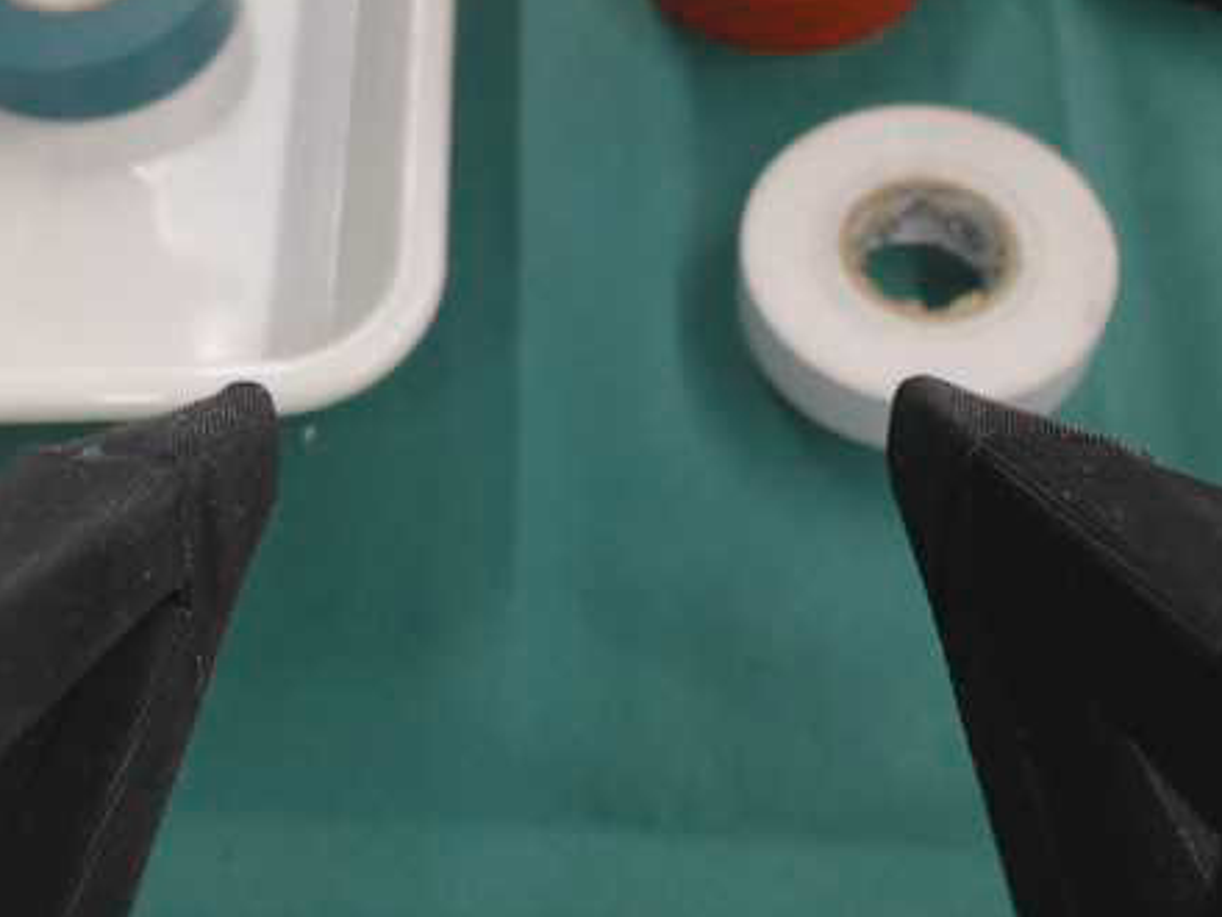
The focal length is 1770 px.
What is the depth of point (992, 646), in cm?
14.0
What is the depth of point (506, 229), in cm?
38.9
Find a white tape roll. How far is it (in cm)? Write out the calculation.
Position in the image: (884, 179)
Edges: (742, 305), (1110, 230)
Size in pixels = √((1110 - 742)² + (305 - 230)²) = 376 px
Physical size ≈ 7.7 cm
Depth = focal length × physical size / size in pixels = 1770 × 7.7 / 376 = 36.2 cm
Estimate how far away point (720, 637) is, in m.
0.34
